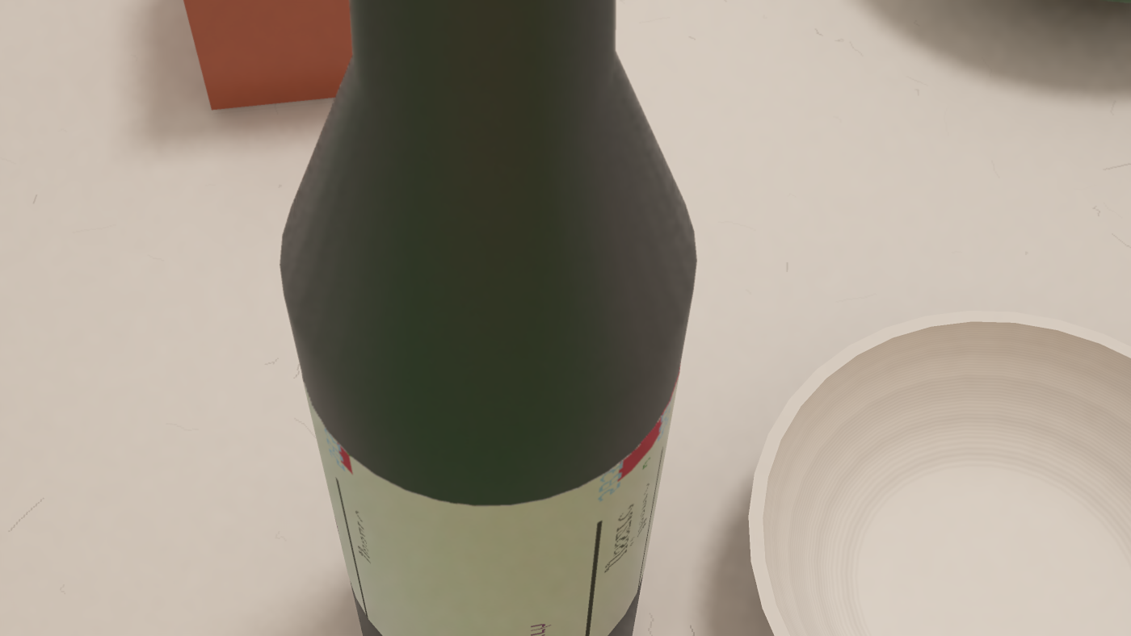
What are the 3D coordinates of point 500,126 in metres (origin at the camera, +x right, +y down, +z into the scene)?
(-0.007, -0.022, 0.171)

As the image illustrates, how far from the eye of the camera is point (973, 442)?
13.85 inches

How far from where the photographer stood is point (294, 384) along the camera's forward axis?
363 millimetres

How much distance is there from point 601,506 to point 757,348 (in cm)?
14.7

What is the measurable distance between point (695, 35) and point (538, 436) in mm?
248

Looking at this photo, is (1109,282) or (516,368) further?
(1109,282)

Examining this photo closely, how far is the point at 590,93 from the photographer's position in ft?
0.574

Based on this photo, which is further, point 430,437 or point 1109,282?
point 1109,282

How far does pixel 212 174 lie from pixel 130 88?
0.039m

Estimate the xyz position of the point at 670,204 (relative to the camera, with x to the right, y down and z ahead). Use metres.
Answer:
(0.014, -0.015, 0.205)

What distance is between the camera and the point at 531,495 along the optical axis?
219 millimetres

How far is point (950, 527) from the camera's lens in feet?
1.123

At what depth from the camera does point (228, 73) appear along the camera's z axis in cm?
39.6

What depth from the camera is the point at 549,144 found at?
0.577ft

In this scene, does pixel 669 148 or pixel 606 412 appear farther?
pixel 669 148

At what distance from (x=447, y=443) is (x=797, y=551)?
143 mm

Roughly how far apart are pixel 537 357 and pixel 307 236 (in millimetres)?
35

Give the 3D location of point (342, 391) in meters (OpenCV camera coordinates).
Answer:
(-0.031, 0.010, 0.207)

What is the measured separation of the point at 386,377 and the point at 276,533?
0.154m

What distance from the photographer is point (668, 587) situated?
0.337 meters

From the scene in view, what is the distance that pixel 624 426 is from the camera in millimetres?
215
